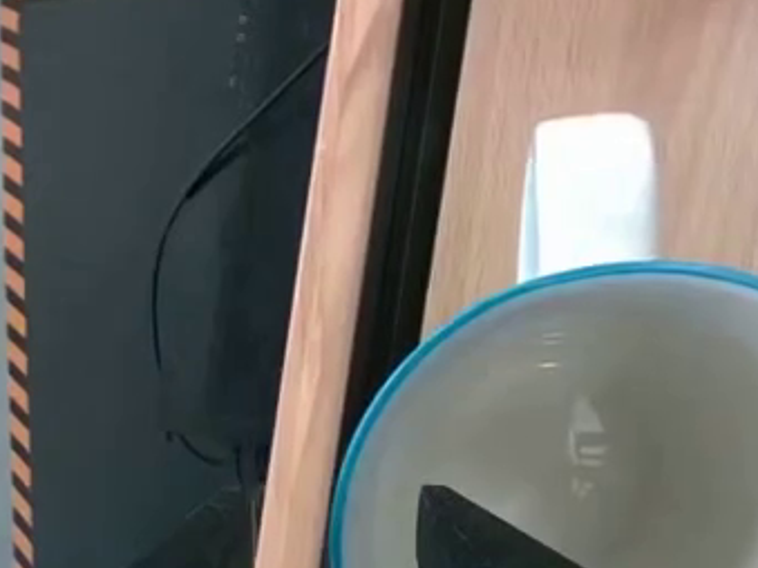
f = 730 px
If I nudge the white mug horizontally to decrease its separation from the gripper, does it move left or right? left
Would shifting the gripper to the right, as the camera sees it, shrink its sideways misalignment with the white mug? yes
Suppose the lens faces south horizontally: is the handle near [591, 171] more to the east or west of the image centre? west
Which way should the camera pan to bring the handle to the middle of the frame: right or left? right
